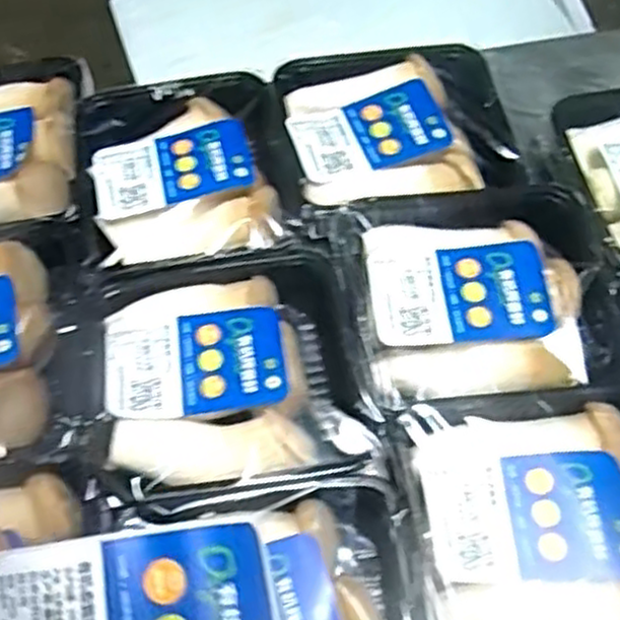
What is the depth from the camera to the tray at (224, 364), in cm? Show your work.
Edges: (100, 397), (371, 399)
True size across the view ~ 15.6 cm
Apparent size = sqrt((371 - 100)**2 + (399 - 397)**2) = 271 px
Focal length ~ 760 px
Distance = focal length * true size / apparent size = 760 * 15.6 / 271 = 43.7 cm
